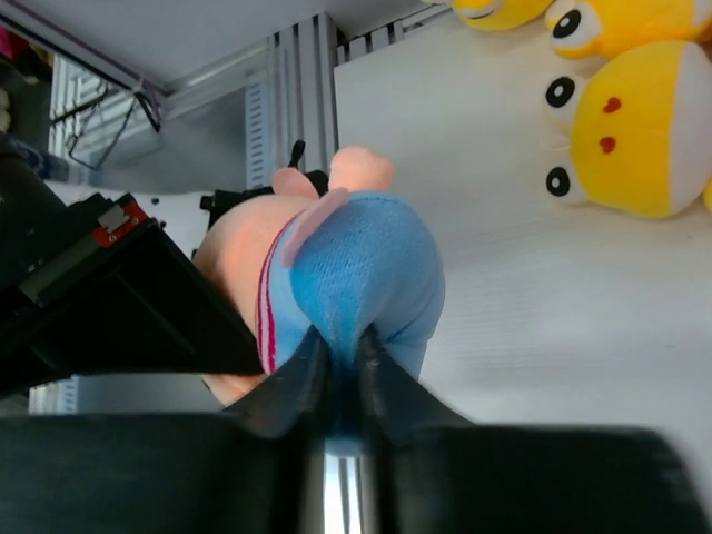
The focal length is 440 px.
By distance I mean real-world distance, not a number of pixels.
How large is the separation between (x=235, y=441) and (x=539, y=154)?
16.36 inches

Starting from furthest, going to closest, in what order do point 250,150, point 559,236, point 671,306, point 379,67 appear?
point 250,150 > point 379,67 > point 559,236 > point 671,306

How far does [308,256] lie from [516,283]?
0.980 ft

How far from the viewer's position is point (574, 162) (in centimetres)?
32.4

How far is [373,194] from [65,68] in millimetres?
933

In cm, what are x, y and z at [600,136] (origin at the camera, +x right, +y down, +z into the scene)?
(17.0, -9.4, 30.0)

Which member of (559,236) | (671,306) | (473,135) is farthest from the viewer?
(473,135)

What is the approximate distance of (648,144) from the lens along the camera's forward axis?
28.4 cm

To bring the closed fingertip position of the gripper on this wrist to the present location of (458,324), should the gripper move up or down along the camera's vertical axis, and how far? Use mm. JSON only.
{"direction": "down", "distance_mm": 30}

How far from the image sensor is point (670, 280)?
0.334 metres

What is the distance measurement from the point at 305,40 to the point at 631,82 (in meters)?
0.390

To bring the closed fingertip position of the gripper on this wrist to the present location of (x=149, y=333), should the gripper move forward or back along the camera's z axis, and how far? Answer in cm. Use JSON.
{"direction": "forward", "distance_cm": 3.0}

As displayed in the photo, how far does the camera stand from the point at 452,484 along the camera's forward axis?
0.033 m

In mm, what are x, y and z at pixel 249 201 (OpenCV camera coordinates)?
(-50, -32, 205)

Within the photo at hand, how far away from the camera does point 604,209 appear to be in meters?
0.363

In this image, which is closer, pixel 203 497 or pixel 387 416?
pixel 203 497

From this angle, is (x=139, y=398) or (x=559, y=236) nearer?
(x=559, y=236)

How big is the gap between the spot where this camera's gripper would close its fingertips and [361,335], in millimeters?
23

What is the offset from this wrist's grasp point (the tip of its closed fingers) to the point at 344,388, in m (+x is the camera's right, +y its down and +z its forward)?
(0.001, 0.012, -0.030)

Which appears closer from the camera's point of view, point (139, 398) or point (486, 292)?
point (486, 292)

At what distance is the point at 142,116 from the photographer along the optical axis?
26.59 inches

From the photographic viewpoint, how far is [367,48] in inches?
20.59

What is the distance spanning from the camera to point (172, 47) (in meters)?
0.572

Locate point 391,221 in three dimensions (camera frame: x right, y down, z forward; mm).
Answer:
(12, -16, 145)

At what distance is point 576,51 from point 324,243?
0.316m

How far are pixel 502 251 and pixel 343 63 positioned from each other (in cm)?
29.6

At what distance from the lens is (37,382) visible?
0.159 metres
